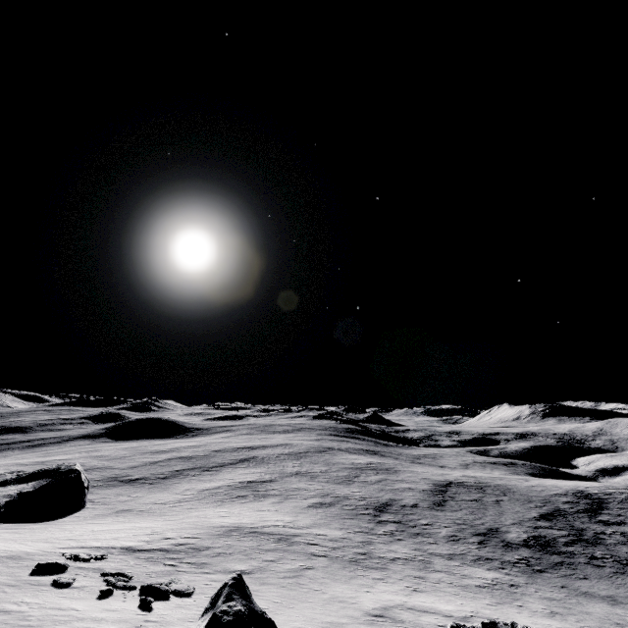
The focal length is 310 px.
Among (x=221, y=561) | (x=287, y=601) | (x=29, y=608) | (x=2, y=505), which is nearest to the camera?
(x=29, y=608)

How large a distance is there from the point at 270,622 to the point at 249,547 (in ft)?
62.4

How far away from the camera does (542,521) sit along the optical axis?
36.0m

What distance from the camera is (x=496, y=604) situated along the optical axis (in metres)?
18.8

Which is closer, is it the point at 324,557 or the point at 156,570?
the point at 156,570

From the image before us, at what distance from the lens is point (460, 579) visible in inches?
871

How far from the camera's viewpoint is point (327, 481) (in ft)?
169

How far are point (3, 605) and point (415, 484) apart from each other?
5063cm

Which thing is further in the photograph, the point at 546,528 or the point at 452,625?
the point at 546,528

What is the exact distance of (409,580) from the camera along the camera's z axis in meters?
20.4

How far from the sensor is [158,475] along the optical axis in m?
60.7

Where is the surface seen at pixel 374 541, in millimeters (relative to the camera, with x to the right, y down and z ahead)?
(5369, 20211, 27938)

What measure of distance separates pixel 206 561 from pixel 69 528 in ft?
53.5

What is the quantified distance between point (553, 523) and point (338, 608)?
1367 inches

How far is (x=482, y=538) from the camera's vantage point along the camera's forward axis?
31.2m

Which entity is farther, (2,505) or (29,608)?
(2,505)

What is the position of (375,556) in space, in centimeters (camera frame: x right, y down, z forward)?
(468, 1851, 2394)

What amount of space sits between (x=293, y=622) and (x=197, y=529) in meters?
17.2

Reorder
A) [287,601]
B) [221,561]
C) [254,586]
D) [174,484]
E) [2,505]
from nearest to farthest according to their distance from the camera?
[287,601] < [254,586] < [221,561] < [2,505] < [174,484]

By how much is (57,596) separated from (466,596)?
21644mm

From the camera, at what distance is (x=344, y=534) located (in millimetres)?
28750

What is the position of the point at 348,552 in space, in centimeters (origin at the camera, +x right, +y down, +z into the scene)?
(264, 1812, 2381)

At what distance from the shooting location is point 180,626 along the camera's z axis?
1074 centimetres
